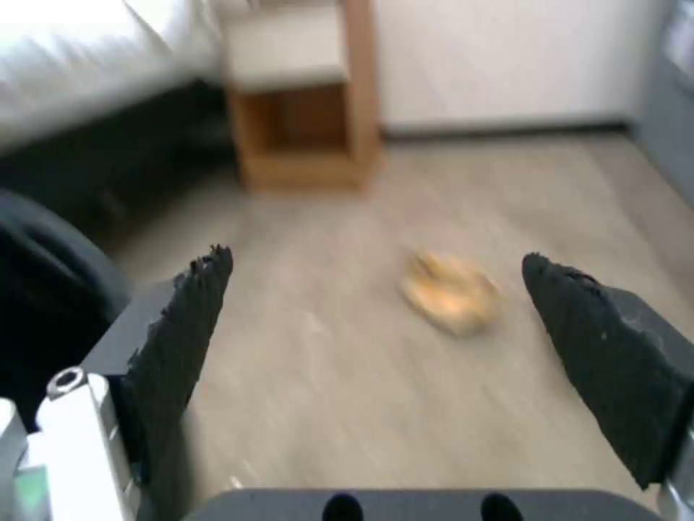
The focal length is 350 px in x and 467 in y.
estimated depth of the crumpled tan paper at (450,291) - 629 millimeters
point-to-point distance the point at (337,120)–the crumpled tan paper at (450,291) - 821 millimeters
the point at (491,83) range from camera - 1228 millimeters
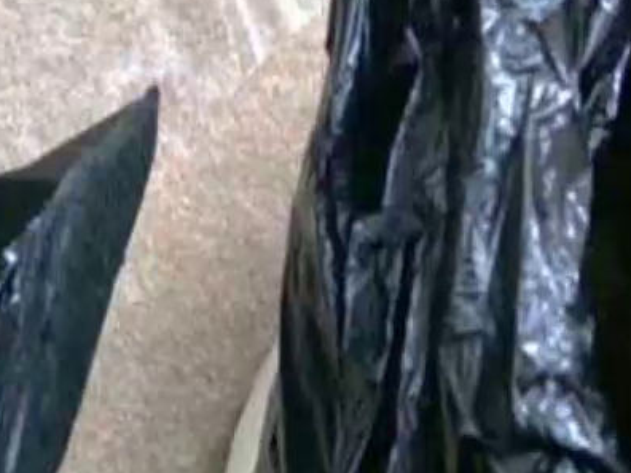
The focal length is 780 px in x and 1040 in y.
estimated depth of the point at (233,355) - 346 millimeters
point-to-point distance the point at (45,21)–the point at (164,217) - 86 millimeters
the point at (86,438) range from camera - 321 millimeters
